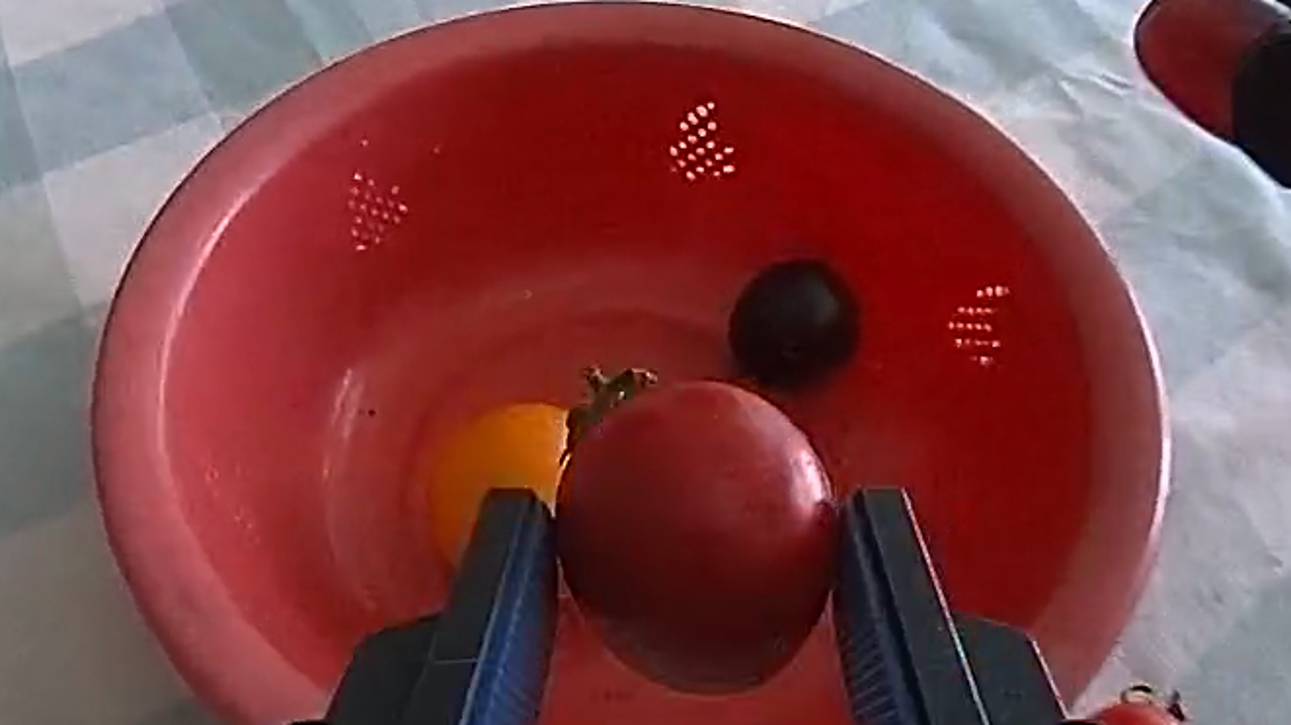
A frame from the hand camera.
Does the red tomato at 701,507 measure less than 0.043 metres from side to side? Yes
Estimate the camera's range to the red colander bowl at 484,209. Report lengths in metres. About 0.300 metres
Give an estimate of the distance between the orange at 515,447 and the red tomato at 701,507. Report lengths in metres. About 0.128 metres
